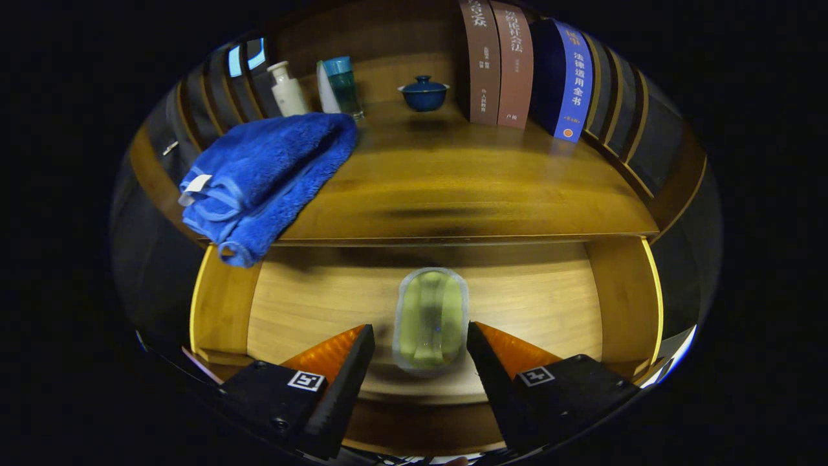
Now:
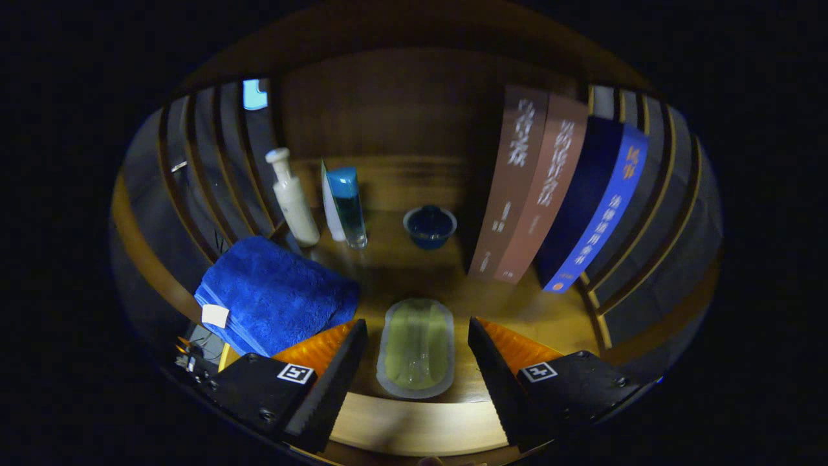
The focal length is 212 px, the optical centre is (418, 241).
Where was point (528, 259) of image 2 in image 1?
[525, 101]
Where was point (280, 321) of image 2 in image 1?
[266, 150]
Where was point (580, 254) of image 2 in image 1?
[572, 93]
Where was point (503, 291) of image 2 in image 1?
[512, 135]
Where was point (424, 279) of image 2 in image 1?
[425, 129]
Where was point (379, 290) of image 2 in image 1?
[378, 141]
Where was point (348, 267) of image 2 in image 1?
hidden
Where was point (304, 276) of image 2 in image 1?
[299, 119]
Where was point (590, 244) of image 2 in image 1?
[577, 85]
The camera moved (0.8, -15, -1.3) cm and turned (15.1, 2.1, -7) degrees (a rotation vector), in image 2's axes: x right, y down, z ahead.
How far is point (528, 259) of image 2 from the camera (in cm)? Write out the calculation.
Match in image 1: (525, 101)
Lens distortion: too large to triangulate
Depth ~ 23.2 cm
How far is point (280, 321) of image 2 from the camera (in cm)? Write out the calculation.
Match in image 1: (266, 150)
Lens distortion: too large to triangulate
Depth ~ 15.2 cm
